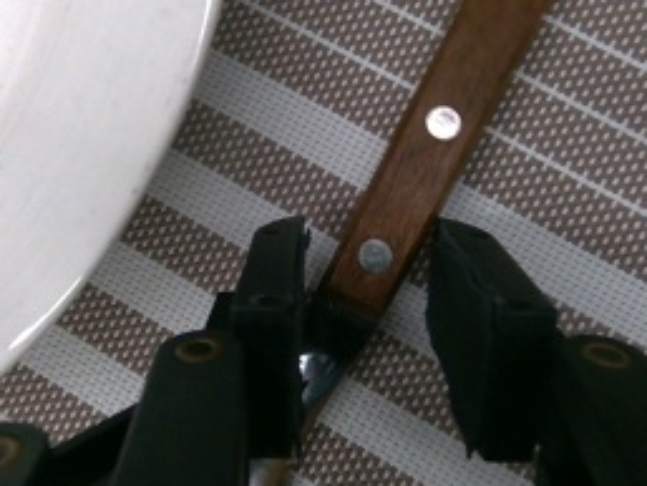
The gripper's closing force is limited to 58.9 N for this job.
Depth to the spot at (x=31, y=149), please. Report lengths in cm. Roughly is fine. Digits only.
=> 9
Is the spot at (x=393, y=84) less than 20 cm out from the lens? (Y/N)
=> Y
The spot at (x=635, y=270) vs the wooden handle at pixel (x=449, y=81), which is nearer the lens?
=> wooden handle at pixel (x=449, y=81)
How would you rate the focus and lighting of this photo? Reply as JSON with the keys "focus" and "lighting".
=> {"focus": "slightly soft", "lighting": "adequate, with bright reflections on the metal"}
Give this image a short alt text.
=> Gripper around a wooden-handled utensil
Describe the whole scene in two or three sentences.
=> A black two-fingered gripper is positioned around a utensil with a brown wooden handle and two metal rivets. The utensil lies on a woven, striped brown and pale grey surface. Part of a white, rounded dish shows at the upper left.
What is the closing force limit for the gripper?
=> The closing force limit is 58.9 N.
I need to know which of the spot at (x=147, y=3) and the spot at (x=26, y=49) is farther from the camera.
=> spot at (x=26, y=49)
